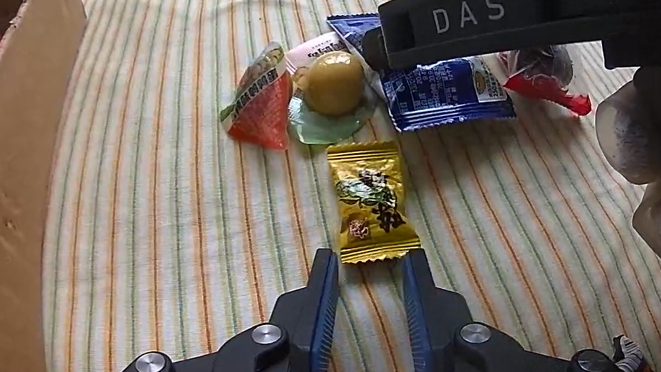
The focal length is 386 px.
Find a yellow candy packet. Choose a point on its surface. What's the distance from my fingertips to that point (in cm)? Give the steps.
Where the fingertips would meet: at (370, 259), depth ≈ 13.1 cm
Yellow candy packet: at (371, 206), depth ≈ 13.2 cm
Ahead = object depth - fingertip depth = 13.2 - 13.1 = 0.1 cm
Right of the fingertips ≈ 0.1 cm
Down from the fingertips ≈ -1.9 cm
Straight-line distance = √(ahead² + right² + down²) = √(0.1² + 0.1² + (-1.9)²) = 1.9 cm
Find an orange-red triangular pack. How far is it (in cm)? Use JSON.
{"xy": [262, 108], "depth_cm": 14.3}
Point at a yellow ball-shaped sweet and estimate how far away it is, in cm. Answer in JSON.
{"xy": [337, 83], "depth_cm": 15.5}
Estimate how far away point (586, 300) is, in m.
0.125
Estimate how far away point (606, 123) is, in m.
0.084
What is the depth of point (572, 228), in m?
0.143
